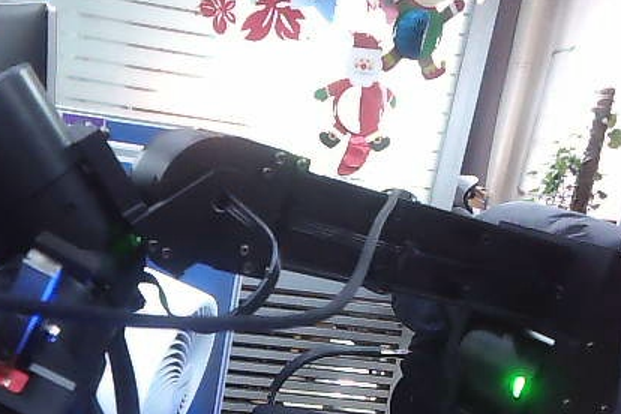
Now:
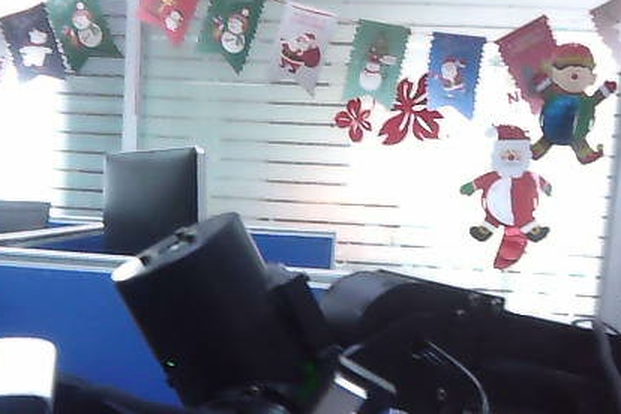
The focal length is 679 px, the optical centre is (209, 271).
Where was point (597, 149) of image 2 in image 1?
[440, 66]
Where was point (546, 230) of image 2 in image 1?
[387, 140]
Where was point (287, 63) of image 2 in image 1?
out of view
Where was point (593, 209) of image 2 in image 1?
[430, 124]
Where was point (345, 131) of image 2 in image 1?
[209, 20]
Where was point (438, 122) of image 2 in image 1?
[300, 22]
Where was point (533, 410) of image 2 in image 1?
moved
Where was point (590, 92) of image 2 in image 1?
[440, 8]
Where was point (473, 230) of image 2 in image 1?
[322, 135]
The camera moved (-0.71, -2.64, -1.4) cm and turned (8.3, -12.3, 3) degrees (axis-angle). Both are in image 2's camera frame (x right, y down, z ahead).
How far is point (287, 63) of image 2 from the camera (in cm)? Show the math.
Match in image 1: out of view, so can't triangulate
Depth by eye ≈ 197.9 cm
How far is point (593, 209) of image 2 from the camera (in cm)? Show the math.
Match in image 1: (430, 124)
Lens distortion: small
Corrected for the turn = (430, 124) rotated by (-8.3, 12.3, -3) degrees = (592, 199)
Disparity in y = 199 − 209 = -10 px
Pixels from centre = 199 − 271 = -72 px
Depth = (focal length × move down − pixels from centre × move ahead) ÷ disparity = (679 × (-2.64) − (-72) × (-1.4)) ÷ (-10) = (-1792.56 − 100.8) ÷ (-10) = -1893.36 ÷ (-10) = 189.3 cm
